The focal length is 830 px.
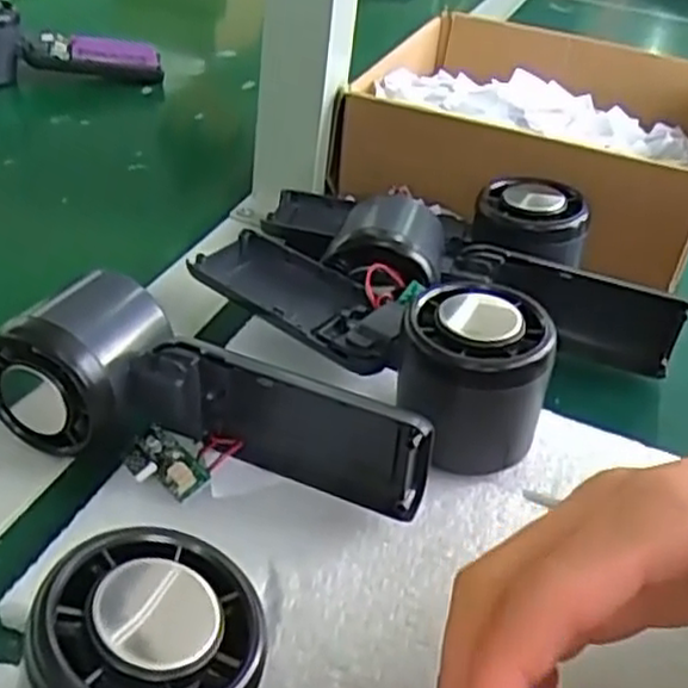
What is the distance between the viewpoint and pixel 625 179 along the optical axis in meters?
0.43

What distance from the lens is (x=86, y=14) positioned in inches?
55.73

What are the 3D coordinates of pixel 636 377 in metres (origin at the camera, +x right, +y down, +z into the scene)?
(0.135, 0.015, 0.398)

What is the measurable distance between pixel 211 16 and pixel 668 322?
114.7 centimetres

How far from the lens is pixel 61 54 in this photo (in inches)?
24.18

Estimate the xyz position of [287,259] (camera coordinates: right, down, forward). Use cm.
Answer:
(-2.6, -3.9, 38.5)

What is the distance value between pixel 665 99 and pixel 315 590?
0.47m

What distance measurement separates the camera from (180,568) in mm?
208

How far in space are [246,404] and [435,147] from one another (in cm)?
22.1

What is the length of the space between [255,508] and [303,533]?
1.9 cm

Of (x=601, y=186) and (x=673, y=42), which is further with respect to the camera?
(x=673, y=42)

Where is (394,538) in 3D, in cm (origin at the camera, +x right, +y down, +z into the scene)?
(1.7, 6.7, 29.4)

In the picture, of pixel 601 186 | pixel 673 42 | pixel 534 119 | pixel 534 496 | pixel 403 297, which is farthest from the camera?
pixel 673 42

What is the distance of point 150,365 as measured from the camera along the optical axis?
301mm

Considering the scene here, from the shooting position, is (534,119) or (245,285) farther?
(534,119)

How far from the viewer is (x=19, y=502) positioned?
0.30 m

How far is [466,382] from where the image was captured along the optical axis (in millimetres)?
290

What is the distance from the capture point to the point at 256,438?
30.7cm

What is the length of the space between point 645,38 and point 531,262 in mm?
823

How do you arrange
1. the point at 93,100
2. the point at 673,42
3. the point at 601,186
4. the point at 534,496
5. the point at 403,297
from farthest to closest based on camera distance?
1. the point at 673,42
2. the point at 93,100
3. the point at 601,186
4. the point at 403,297
5. the point at 534,496

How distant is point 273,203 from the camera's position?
48.5 centimetres

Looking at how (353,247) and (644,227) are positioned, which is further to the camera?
(644,227)

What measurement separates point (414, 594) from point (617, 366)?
17.6 cm
